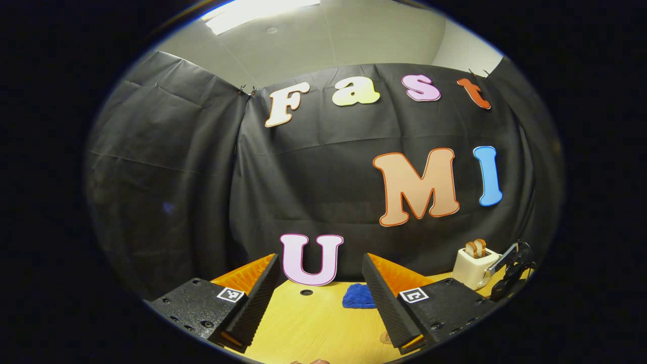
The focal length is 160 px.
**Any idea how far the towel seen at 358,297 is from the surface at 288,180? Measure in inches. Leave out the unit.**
24.9

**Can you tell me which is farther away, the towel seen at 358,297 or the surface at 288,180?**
surface at 288,180

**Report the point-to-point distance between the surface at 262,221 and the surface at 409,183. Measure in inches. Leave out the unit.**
26.7

